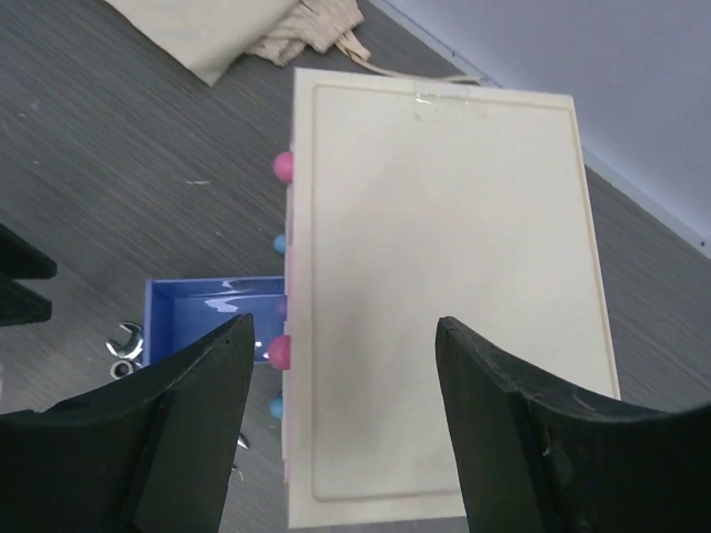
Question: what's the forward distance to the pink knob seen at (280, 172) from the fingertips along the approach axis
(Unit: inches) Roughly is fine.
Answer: Ignoring sideways offset, the pink knob seen at (280, 172) is ahead of the fingertips along the gripper's pointing direction by 5 inches.

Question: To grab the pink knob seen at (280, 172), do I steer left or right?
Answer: To bring the tool in line with the pink knob seen at (280, 172), nudge it left.

